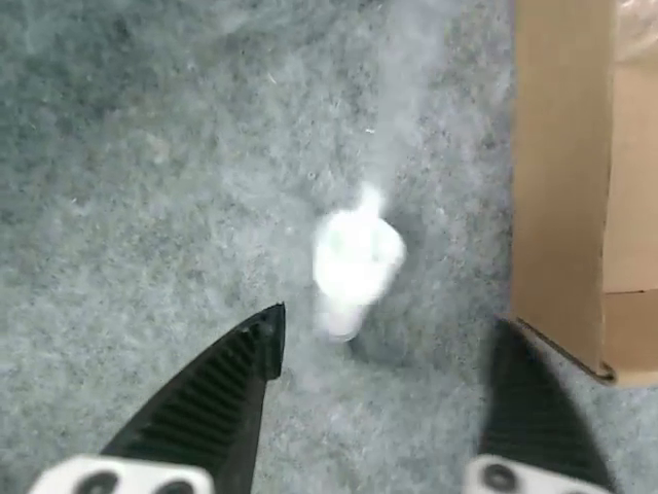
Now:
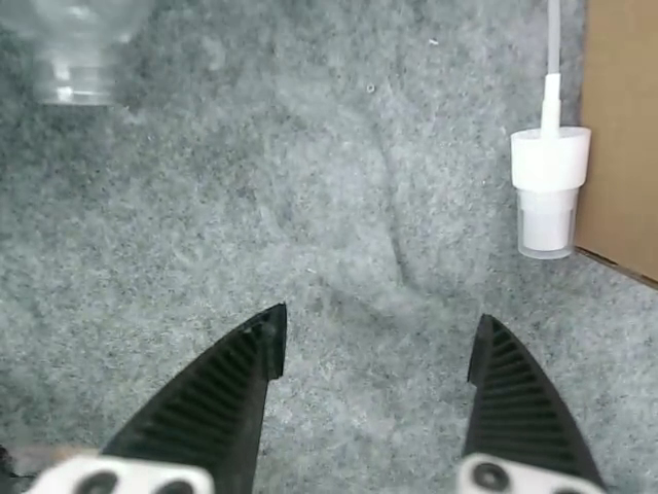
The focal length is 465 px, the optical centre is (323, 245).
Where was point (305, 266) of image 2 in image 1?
hidden
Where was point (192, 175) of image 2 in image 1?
[141, 261]
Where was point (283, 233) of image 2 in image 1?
[233, 312]
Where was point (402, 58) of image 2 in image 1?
[341, 147]
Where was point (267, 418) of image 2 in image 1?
hidden
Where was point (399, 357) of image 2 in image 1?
[353, 427]
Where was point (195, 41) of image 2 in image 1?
[141, 137]
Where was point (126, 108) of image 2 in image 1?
[75, 201]
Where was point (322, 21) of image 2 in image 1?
[262, 115]
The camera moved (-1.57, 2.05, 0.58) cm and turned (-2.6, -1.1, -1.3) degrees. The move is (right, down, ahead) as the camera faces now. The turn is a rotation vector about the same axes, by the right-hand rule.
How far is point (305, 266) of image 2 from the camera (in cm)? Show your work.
In image 1: hidden, so can't triangulate
Depth ≈ 17.1 cm
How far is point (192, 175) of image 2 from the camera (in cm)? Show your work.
In image 1: (141, 261)
Lens distortion: small
With the camera's turn undone = (141, 261) rotated by (2.6, 1.1, 1.3) degrees = (151, 236)
Shift in y = 236 - 175 = 61 px
Pixels from centre = 236 - 245 = -9 px
Depth = (focal length * move down - pixels from centre * move ahead) / shift = (465 * 2.05 - (-9) * 0.58) / 61 = (953.25 - (-5.22)) / 61 = 958.47 / 61 = 15.7 cm
